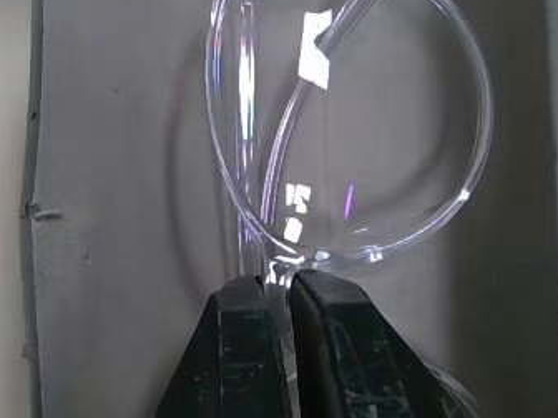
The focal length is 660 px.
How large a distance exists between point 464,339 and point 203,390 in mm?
66

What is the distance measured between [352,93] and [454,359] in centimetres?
5.2

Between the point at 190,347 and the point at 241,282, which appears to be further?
the point at 241,282

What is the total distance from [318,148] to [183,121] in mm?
26

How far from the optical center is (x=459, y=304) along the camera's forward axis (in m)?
0.122

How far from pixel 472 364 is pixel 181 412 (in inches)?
2.66

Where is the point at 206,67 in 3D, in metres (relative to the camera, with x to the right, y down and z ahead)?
(-0.014, -0.028, 0.128)

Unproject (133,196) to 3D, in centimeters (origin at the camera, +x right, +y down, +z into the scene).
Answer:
(-2.5, -0.2, 11.3)

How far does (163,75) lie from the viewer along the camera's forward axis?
0.401ft

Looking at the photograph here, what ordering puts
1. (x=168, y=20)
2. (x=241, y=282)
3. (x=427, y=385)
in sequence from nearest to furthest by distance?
1. (x=427, y=385)
2. (x=241, y=282)
3. (x=168, y=20)

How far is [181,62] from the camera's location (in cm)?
12.6

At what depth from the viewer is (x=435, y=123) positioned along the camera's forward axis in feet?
0.405

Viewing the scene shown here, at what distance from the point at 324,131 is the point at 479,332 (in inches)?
1.79

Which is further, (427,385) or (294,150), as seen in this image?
(294,150)

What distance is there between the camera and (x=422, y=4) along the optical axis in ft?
0.437

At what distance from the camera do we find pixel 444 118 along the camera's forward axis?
123mm

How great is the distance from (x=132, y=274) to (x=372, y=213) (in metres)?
0.044

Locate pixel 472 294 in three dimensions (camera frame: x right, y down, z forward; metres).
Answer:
(0.035, 0.016, 0.122)

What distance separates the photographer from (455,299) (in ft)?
0.402

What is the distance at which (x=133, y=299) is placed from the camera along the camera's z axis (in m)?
0.106

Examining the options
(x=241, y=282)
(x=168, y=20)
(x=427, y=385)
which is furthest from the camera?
(x=168, y=20)

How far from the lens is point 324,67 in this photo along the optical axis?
0.416 feet
